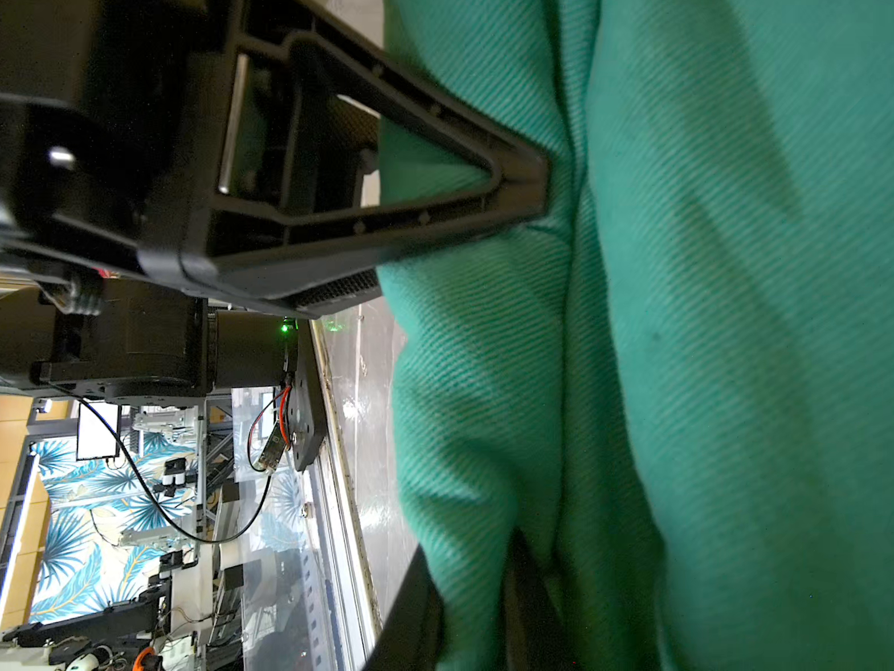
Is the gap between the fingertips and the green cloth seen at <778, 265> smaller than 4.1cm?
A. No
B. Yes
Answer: A
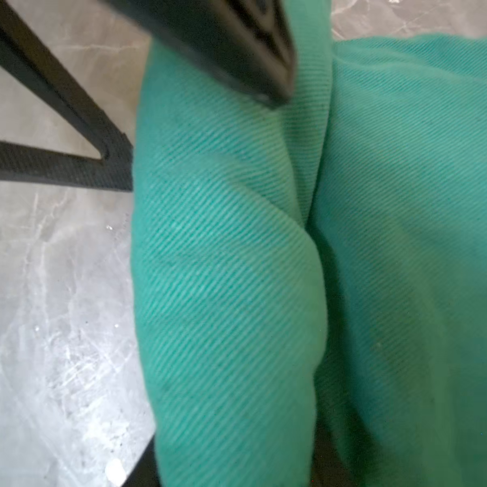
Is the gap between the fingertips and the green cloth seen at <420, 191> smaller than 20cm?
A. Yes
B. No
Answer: A
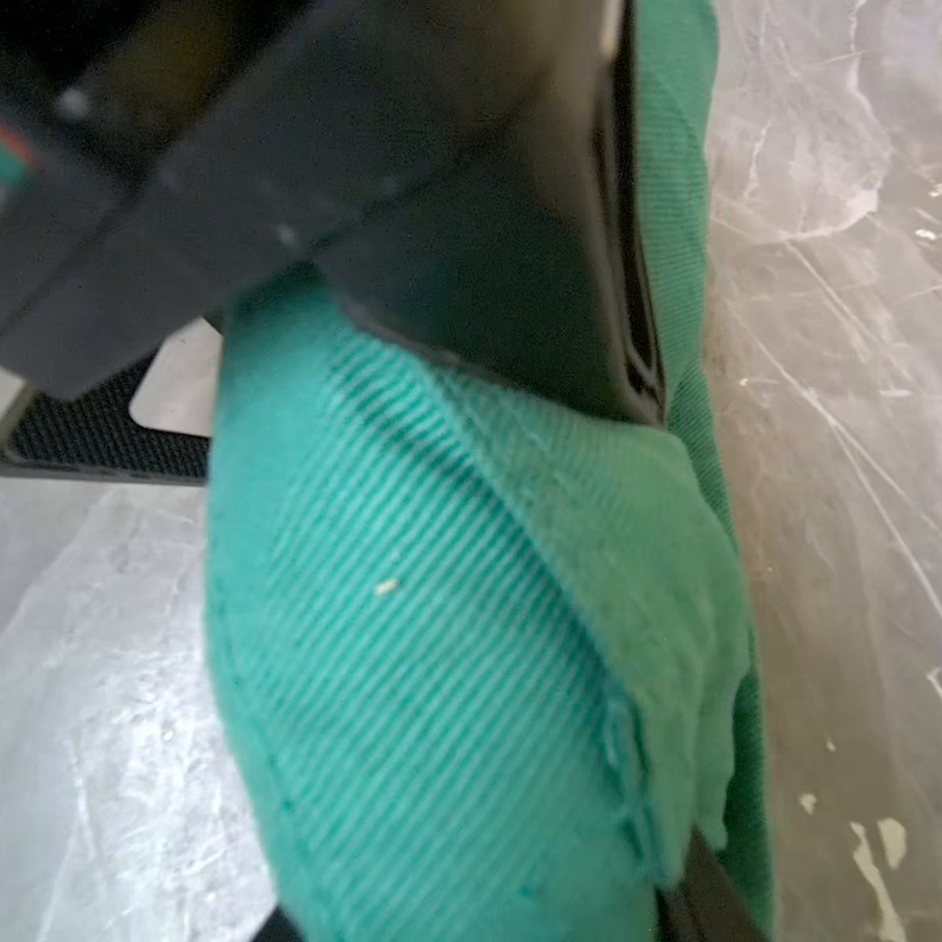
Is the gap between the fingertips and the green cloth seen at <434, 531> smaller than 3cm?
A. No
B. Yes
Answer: A
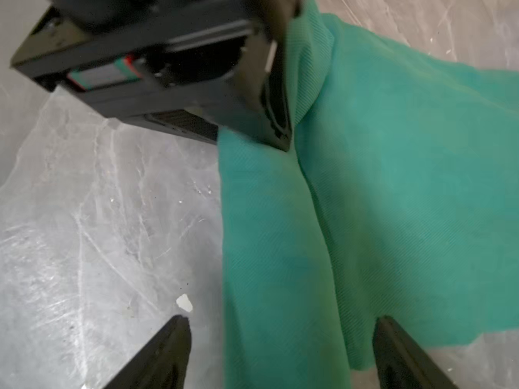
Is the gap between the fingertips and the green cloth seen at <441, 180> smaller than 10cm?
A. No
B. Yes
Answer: A
